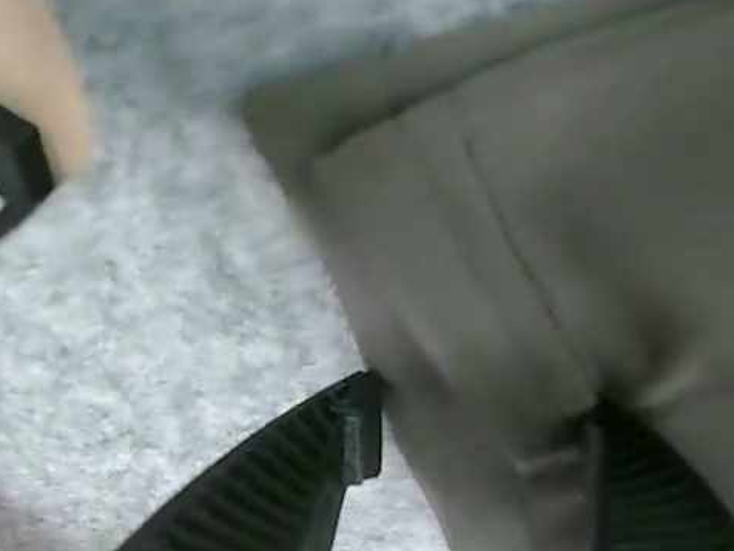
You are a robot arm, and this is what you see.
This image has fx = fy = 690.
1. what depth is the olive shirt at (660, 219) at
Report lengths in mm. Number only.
87
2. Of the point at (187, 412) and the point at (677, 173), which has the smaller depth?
point at (677, 173)
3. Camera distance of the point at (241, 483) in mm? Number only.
98
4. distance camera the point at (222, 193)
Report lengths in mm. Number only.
99
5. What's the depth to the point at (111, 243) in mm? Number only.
109
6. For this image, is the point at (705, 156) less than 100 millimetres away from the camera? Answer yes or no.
Yes.
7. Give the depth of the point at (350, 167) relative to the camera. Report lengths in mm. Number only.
93
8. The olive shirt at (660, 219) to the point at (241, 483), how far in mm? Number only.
67
